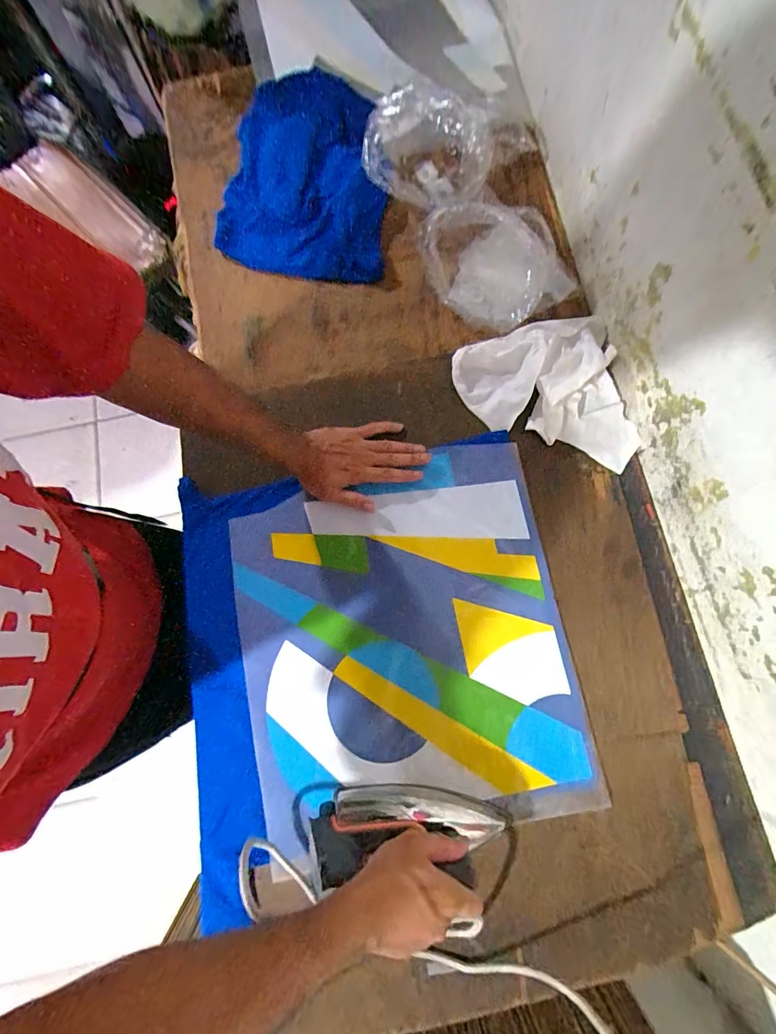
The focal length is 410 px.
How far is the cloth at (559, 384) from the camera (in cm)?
57.7
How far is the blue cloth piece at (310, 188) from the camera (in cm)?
64.6
